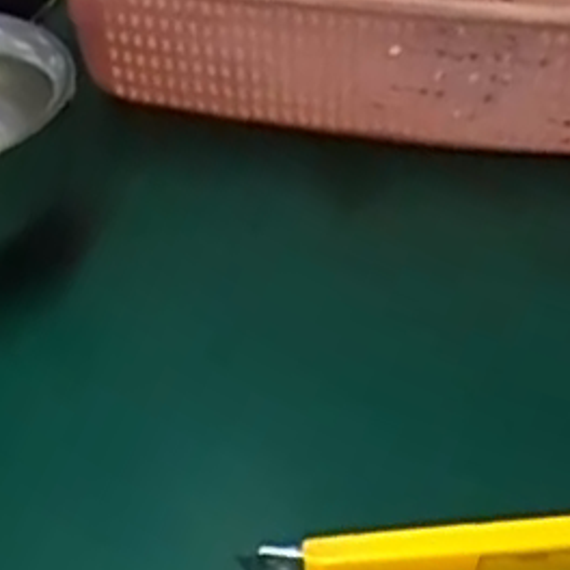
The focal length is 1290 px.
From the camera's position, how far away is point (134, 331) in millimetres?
597

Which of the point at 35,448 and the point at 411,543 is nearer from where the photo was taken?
the point at 411,543

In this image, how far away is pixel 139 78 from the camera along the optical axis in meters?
0.529

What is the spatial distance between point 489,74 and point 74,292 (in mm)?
216

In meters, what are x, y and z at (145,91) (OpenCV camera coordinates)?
(-0.057, -0.079, 0.534)

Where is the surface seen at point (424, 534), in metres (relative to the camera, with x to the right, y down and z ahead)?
(0.037, 0.066, 0.339)

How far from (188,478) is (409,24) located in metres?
0.275

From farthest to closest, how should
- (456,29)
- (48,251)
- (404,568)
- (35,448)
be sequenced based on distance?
(35,448) → (48,251) → (456,29) → (404,568)

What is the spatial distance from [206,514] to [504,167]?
0.830ft

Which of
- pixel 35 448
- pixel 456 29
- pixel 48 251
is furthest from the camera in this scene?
pixel 35 448

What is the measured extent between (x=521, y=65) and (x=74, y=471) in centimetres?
32.0

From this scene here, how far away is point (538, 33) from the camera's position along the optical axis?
468 millimetres

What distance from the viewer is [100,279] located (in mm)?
581

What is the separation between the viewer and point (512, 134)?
1.673 ft

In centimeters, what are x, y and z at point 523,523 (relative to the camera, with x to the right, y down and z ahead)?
(6.3, 6.3, 33.9)

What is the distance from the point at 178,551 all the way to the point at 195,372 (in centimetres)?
12.6

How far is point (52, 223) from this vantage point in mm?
560

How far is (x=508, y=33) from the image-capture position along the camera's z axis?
1.540 feet

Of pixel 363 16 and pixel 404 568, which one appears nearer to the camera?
pixel 404 568

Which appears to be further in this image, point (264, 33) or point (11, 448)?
point (11, 448)

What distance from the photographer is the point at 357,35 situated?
0.484m

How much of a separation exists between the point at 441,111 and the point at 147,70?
0.388 feet

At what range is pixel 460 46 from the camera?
482 millimetres
